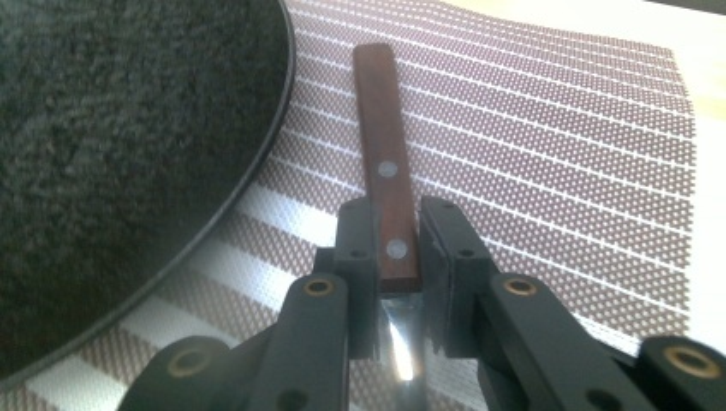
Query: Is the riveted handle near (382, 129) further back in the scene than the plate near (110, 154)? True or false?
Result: false
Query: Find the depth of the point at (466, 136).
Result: It's roughly 13.1cm from the lens.
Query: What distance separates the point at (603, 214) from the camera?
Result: Maybe 11.4cm.
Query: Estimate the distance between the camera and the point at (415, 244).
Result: Estimated at 8.9cm.
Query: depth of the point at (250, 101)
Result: Approximately 11.7cm.
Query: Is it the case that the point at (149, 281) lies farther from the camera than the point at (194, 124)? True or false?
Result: false
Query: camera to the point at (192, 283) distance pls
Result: I'd say 11.0cm.
